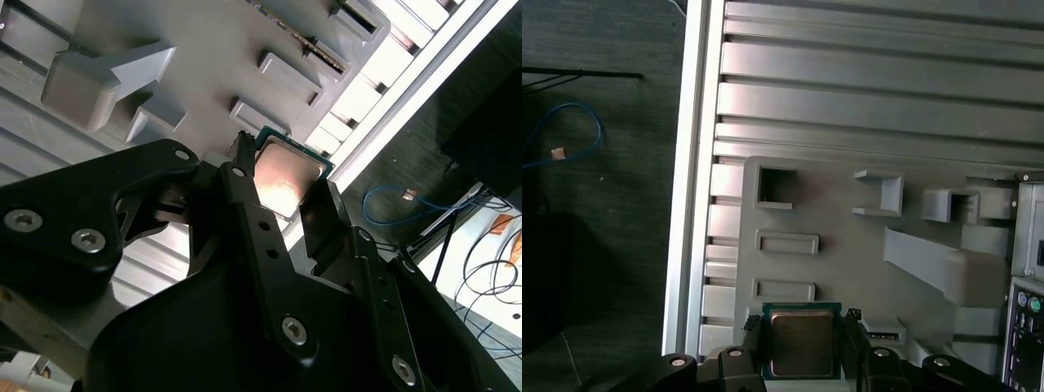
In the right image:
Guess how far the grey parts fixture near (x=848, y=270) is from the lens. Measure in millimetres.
315 millimetres.
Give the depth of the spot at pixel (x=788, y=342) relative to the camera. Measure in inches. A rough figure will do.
6 inches.
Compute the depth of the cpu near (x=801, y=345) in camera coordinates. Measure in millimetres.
149 millimetres.
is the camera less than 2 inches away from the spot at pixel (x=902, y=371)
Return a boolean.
False
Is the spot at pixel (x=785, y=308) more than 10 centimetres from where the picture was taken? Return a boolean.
True
